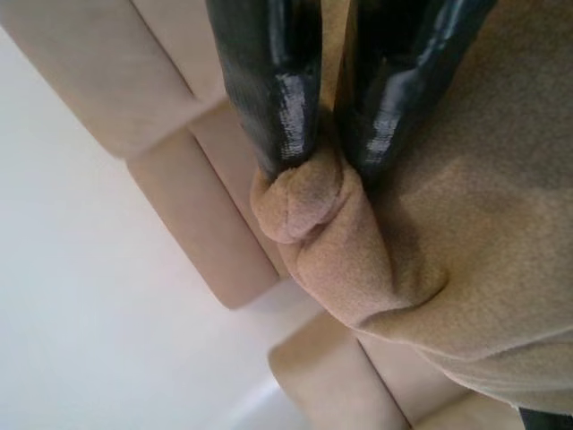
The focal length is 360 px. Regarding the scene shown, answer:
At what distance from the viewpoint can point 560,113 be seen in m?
0.069

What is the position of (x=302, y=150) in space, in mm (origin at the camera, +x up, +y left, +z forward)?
(14, -3, 71)

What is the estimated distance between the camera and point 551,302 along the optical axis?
0.242ft

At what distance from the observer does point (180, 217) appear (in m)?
0.946

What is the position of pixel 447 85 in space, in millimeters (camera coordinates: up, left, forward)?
(23, -27, 60)

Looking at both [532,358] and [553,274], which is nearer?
[553,274]

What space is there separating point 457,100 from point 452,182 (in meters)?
0.018

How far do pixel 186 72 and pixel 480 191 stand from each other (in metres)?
0.708

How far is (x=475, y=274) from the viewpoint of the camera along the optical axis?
0.264ft

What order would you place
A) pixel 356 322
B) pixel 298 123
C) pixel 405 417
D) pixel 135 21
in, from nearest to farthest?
pixel 298 123 < pixel 356 322 < pixel 135 21 < pixel 405 417

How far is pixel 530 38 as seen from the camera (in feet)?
0.218

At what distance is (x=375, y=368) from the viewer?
0.871 metres

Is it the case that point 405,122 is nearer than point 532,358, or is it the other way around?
point 405,122

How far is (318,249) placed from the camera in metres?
0.082

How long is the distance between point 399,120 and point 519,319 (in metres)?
0.052

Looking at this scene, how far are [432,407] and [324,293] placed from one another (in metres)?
0.976

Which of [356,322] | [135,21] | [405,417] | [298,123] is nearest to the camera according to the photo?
[298,123]

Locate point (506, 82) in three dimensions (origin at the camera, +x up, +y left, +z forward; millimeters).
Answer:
(28, -45, 72)

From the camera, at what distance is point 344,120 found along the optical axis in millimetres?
71

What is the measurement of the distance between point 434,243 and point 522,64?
0.042 meters

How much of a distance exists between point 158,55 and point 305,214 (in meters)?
0.713

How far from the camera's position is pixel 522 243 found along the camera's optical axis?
7.1 centimetres

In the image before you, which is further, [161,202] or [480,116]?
[161,202]
